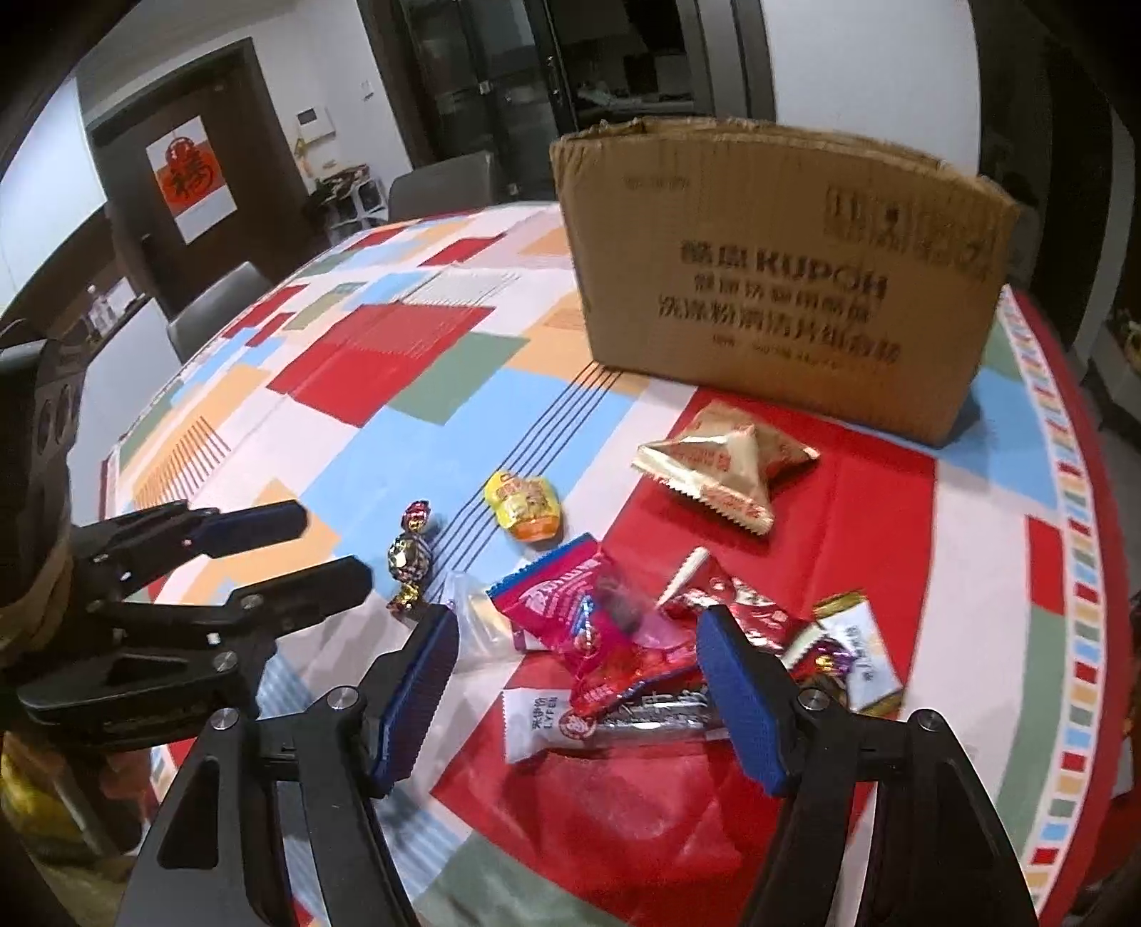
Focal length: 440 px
> Direction check: does moving the candy located at column 525, row 503 to the box located at column 821, row 272 mean going left or right in the image?
right
> Based on the image, is the candy located at column 525, row 503 more than 0.02 meters across? (yes/no)
yes
> which way does the candy located at column 525, row 503 move in the image to get to the box located at column 821, row 272, up or down?
up
